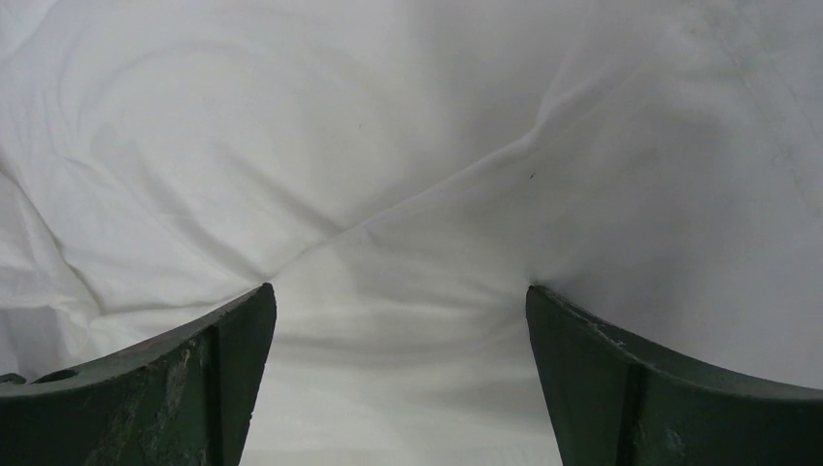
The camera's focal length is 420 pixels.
> Where in the image do you see the cloth, and how far from the camera (in m)?
(398, 311), 0.183 m
